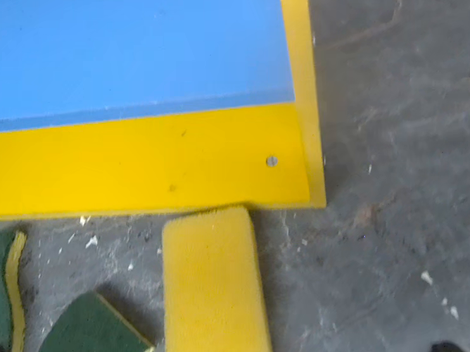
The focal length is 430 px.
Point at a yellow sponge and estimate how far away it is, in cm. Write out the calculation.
Position in the image: (217, 336)
Opposite edges: (164, 309), (262, 294)
Span in pixels = √((262 - 164)² + (309 - 294)²) = 99 px
Physical span ≈ 7.1 cm
Depth = focal length · physical span / span in pixels = 430 · 7.1 / 99 = 30.8 cm
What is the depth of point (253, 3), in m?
0.28
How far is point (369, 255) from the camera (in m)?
0.31
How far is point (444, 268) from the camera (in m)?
0.30
